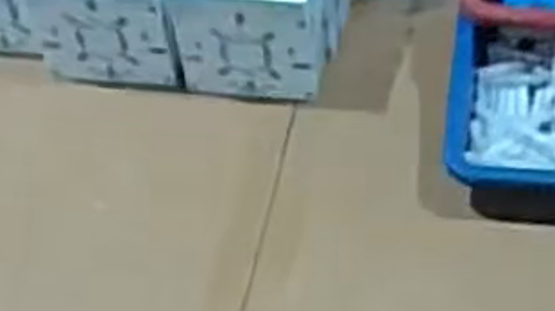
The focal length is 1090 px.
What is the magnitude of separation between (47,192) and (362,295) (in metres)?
0.193

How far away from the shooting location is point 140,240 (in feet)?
2.057

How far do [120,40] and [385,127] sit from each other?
17.7 cm

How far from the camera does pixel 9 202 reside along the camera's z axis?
649 mm

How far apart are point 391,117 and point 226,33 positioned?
11.5cm

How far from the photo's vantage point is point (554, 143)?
0.627 m

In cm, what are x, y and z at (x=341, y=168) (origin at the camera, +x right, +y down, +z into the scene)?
(3.9, 0.8, 66.6)

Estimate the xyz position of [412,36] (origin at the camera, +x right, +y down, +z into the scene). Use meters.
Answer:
(0.090, -0.079, 0.725)

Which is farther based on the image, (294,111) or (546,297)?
(294,111)

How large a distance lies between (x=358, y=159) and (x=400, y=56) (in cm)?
8.8

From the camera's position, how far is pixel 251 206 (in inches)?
25.48

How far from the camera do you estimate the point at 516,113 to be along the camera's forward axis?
2.125 ft

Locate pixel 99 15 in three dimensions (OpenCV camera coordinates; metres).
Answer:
(-0.110, -0.087, 0.691)

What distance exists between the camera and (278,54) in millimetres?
678

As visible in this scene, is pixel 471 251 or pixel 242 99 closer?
pixel 471 251

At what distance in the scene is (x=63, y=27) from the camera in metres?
0.709

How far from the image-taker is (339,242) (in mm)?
637

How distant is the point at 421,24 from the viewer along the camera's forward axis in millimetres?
731

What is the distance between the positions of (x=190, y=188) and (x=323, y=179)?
79 mm

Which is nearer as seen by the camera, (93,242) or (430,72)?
(93,242)

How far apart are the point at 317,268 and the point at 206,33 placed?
165mm
